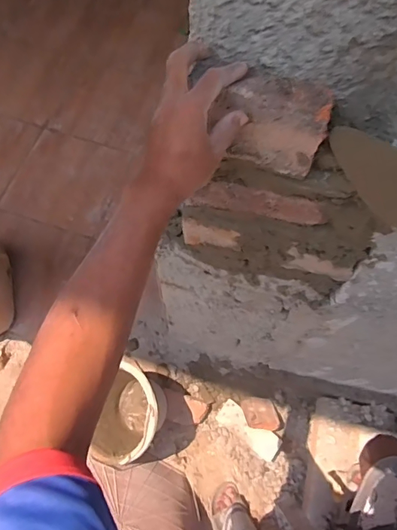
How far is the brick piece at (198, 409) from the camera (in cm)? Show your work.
Edges: (195, 398), (195, 424)
Real size ≈ 8.1 cm
Apparent size = 424 − 398 = 26 px
Focal length ≈ 430 px
Depth = focal length × real size / apparent size = 430 × 8.1 / 26 = 134.0 cm
